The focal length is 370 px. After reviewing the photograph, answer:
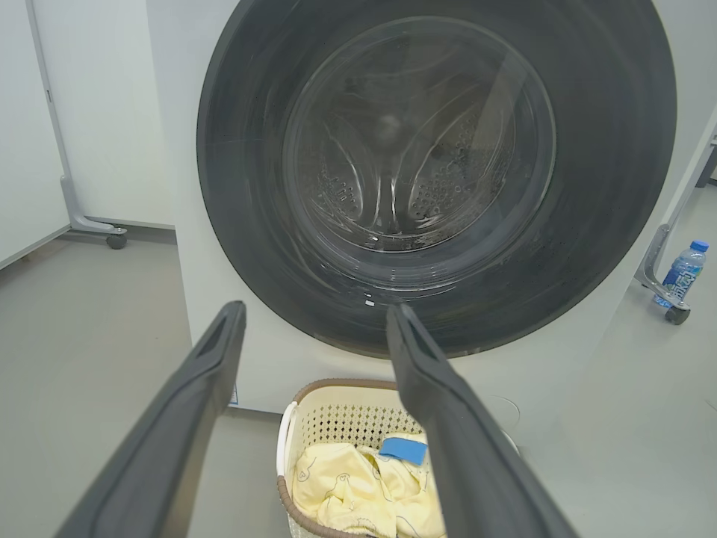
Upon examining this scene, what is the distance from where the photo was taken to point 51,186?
969mm

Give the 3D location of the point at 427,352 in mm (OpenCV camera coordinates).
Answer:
(16, 19, 88)

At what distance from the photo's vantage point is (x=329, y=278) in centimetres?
47.1

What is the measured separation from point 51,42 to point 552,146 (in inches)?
48.15

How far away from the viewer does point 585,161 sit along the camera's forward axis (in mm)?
382

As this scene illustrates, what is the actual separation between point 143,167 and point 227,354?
45.95 inches

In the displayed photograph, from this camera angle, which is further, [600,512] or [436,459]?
[600,512]

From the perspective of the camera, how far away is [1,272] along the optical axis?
0.924m

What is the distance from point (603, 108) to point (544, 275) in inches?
6.88

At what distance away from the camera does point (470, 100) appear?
0.410 m

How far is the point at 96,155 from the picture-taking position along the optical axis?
1.006 metres

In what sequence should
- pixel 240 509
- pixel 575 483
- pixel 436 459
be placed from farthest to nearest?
pixel 575 483 → pixel 240 509 → pixel 436 459

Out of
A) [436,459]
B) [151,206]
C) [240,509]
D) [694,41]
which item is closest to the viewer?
[436,459]

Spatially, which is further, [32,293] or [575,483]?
[32,293]

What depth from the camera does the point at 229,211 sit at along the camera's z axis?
0.414 meters

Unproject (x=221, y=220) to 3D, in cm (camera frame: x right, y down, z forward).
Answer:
(-16.1, -5.6, 41.8)

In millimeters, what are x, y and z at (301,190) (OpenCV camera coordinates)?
(-70, -96, 445)

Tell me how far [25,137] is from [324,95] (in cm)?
98.7

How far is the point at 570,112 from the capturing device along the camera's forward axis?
36.6cm

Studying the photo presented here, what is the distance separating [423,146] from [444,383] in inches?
16.35

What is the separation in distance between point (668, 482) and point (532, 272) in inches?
20.07

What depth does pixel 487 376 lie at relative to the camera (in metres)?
0.562

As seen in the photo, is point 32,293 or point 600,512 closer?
point 600,512
